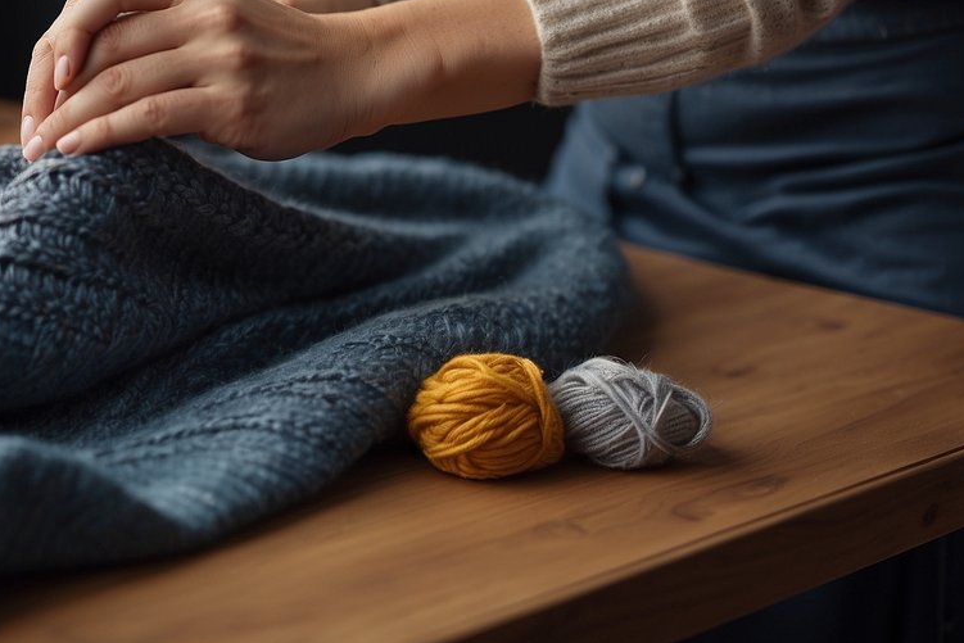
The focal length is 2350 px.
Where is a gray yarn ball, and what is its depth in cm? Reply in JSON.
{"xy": [628, 413], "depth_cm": 88.9}
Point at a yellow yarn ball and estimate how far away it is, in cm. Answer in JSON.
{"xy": [487, 417], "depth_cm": 87.4}
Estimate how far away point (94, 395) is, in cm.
92.0
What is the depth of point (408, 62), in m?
0.965
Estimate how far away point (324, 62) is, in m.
0.949
